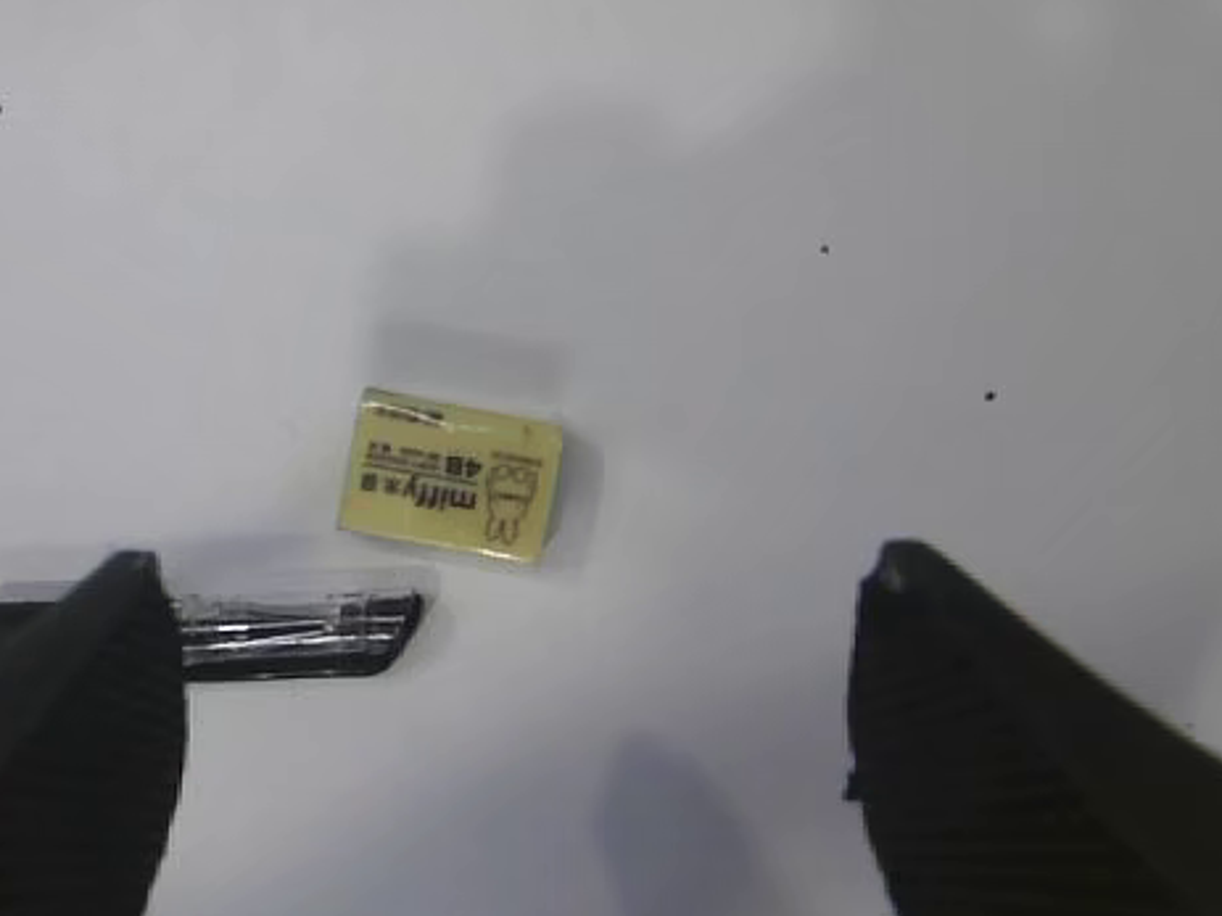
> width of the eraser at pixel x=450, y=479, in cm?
2.2 cm.
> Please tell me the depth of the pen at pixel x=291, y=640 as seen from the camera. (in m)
0.201 m.
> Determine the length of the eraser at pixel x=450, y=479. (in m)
0.033 m.
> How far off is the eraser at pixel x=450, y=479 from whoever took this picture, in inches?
7.8 in.
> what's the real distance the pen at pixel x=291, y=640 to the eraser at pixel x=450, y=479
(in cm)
3.5 cm.
